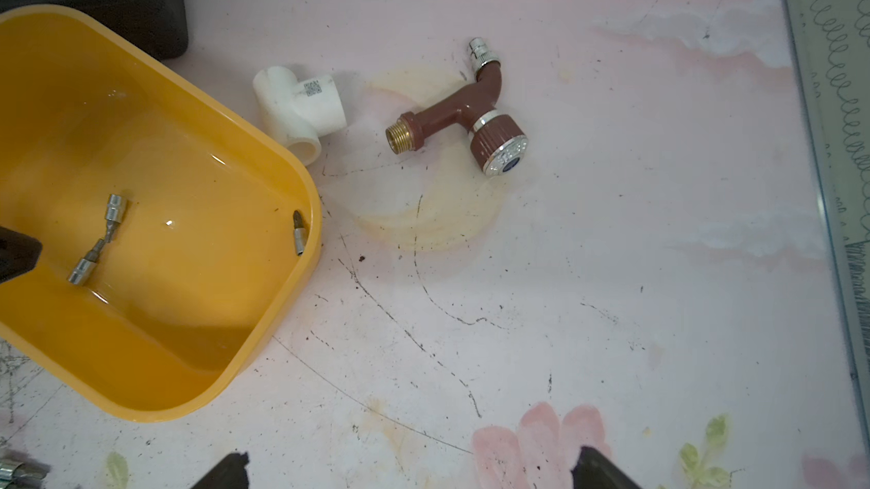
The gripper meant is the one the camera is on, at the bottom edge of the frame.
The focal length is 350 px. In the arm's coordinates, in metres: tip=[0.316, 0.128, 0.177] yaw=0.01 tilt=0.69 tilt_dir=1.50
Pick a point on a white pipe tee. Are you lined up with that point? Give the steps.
White pipe tee: pixel (300, 109)
Spot straight below the gripper: (394, 398)
Gap right in the picture ~ -0.071 m
Gap up in the picture ~ 0.187 m
Picture right, in the arm's axes = (cos(yaw), sin(yaw)) = (cos(0.01), sin(0.01)) = (1.000, 0.010)
Picture up, in the arm's axes = (-sin(yaw), cos(yaw)) = (-0.010, 1.000)
Move = gap right * picture right + gap up * picture up = -0.071 * (1.000, 0.010) + 0.187 * (-0.010, 1.000) = (-0.073, 0.186) m
Target = tip + move = (0.316, 0.128) + (-0.073, 0.186) = (0.243, 0.314) m
Length of the move = sqrt((-0.073)**2 + 0.186**2) = 0.200 m
Lined up (within 0.02 m)? 0.200 >= 0.02, so no
